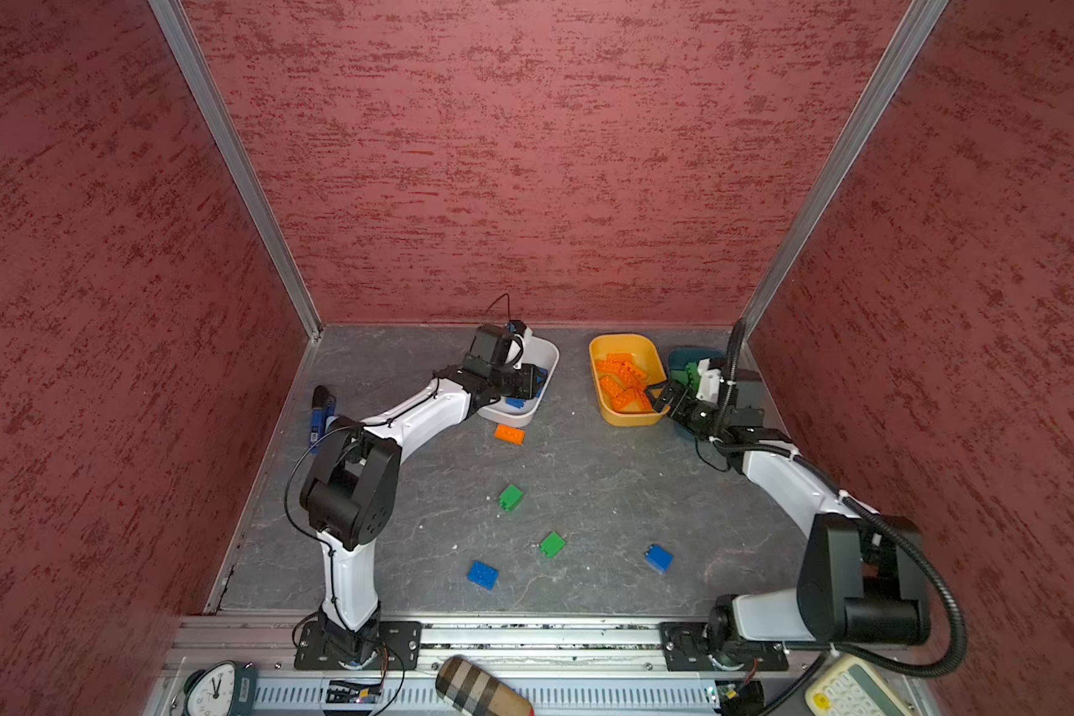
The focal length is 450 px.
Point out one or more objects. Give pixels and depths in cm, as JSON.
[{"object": "orange lego near bin", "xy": [626, 359], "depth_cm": 115.2}, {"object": "blue lego", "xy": [659, 557], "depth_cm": 85.6}, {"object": "green lego lowest", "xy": [554, 544], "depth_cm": 85.9}, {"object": "green lego large", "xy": [510, 496], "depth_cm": 90.4}, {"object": "orange lego loose", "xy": [625, 370], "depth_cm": 112.0}, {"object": "blue lego", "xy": [483, 574], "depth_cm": 81.3}]
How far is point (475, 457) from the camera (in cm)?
98.7
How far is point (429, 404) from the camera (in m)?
0.61
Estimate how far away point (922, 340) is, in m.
0.74
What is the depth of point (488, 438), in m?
1.02
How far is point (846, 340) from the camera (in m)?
0.90
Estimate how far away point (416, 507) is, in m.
0.92
